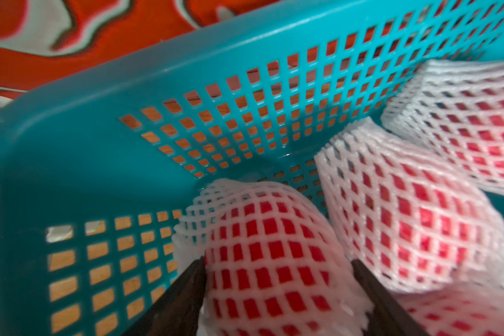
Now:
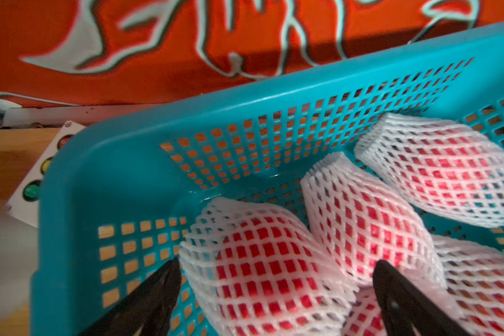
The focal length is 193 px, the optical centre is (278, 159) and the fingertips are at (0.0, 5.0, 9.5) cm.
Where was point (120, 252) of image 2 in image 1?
[84, 256]
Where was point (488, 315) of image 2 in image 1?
out of view
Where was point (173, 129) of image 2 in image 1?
[129, 95]
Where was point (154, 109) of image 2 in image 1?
[96, 68]
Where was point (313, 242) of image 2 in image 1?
[331, 237]
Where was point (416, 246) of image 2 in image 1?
[487, 238]
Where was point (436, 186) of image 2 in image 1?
out of view
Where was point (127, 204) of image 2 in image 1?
[92, 198]
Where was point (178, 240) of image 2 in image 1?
[170, 237]
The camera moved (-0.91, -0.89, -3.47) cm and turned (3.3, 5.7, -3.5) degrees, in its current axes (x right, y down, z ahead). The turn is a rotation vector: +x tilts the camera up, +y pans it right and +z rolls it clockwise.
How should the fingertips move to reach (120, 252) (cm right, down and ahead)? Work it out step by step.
Match in image 1: (84, 256)
Lens distortion: small
Corrected for the turn = (84, 256) rotated by (-3.3, -5.7, 3.5) degrees = (26, 269)
Shift in x = 26 − 120 = -94 px
Pixels from centre = 26 − 278 = -252 px
Depth = (focal length × move right − pixels from centre × move ahead) ÷ shift = (193 × (-0.91) − (-252) × (-3.47)) ÷ (-94) = (-175.63 − 874.44) ÷ (-94) = -1050.07 ÷ (-94) = 11.2 cm
Right of the camera ≈ -9.2 cm
Down from the camera ≈ 5.0 cm
Offset = (right, down, depth) − fingertips = (-9.2, 5.0, 11.2) − (0.0, 5.0, 9.5) = (-9.2, 0.0, 1.7) cm
Between the fingers? no
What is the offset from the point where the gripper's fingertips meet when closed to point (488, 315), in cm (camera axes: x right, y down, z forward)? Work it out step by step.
Match in image 1: out of view, so can't triangulate
Estimated depth ≈ 13.7 cm
Right of the camera ≈ 15.0 cm
Down from the camera ≈ 10.4 cm
Offset = (right, down, depth) − fingertips = (15.0, 10.4, 13.7) − (0.0, 5.0, 9.5) = (15.0, 5.4, 4.2) cm
Between the fingers? no
